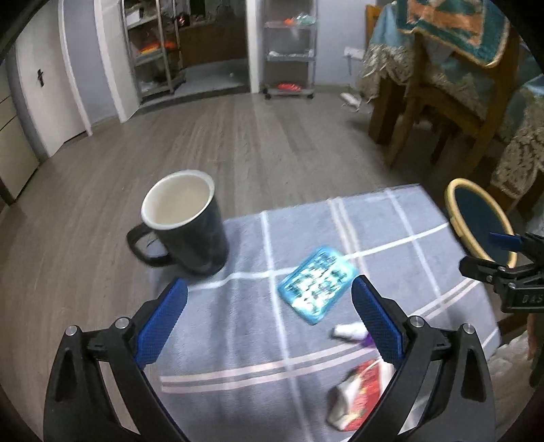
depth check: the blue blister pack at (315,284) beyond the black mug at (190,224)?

Yes

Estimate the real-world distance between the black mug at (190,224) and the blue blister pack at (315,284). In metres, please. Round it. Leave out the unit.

0.17

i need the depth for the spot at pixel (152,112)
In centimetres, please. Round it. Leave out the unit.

131

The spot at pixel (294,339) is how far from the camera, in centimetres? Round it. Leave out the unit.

22

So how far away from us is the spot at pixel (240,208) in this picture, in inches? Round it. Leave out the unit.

26

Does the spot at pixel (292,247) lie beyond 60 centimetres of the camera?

No

